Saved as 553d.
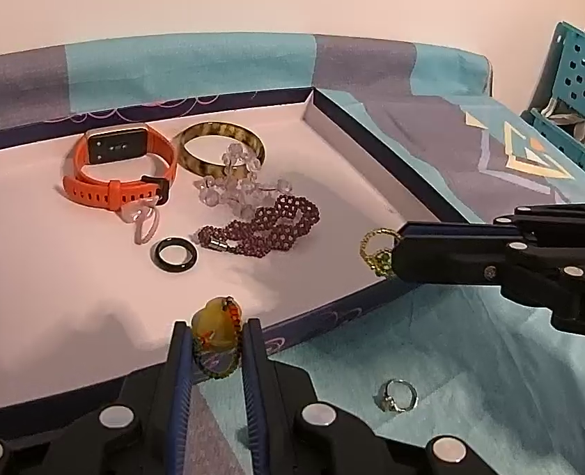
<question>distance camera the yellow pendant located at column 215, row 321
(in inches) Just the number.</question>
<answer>4.9</answer>
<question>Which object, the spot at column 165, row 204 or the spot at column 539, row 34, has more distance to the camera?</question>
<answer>spot at column 539, row 34</answer>
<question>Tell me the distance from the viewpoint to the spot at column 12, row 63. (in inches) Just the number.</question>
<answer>10.5</answer>
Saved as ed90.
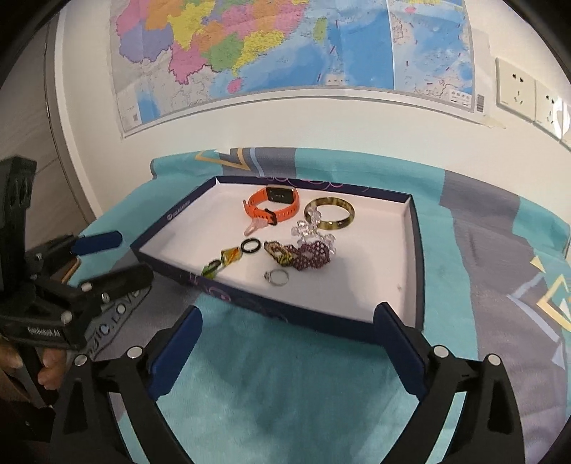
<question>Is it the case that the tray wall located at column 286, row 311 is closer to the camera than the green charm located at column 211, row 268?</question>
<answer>yes</answer>
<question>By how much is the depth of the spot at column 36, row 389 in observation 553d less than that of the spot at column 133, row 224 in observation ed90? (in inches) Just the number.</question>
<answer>6.6</answer>
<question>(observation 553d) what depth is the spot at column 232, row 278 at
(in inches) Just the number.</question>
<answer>8.8</answer>
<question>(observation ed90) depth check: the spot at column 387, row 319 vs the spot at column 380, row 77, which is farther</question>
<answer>spot at column 380, row 77</answer>
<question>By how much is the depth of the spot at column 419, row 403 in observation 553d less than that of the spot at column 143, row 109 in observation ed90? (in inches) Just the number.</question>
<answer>8.9</answer>
